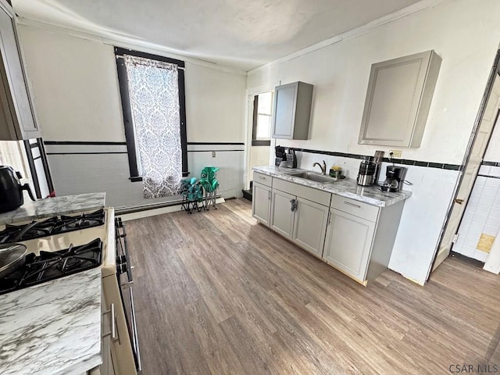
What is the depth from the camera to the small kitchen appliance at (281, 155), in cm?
325.6
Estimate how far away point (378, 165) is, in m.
2.166
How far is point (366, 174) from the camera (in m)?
2.162
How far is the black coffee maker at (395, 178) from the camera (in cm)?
200.2
